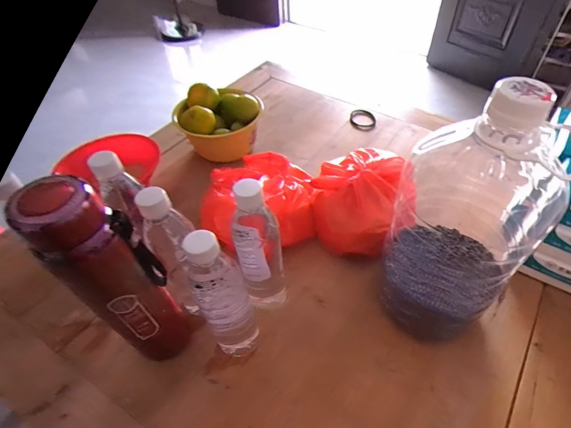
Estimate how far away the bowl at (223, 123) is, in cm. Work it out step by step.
Edges: (172, 110), (263, 110)
Physical size ≈ 20.1 cm
Apparent size = 263 − 172 = 91 px
Focal length ≈ 350 px
Distance = focal length × physical size / apparent size = 350 × 20.1 / 91 = 77.3 cm
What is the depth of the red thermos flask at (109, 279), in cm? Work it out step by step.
Edges: (22, 186), (190, 339)
Physical size ≈ 27.2 cm
Apparent size = √((190 − 22)² + (339 − 186)²) = 227 px
Distance = focal length × physical size / apparent size = 350 × 27.2 / 227 = 41.9 cm
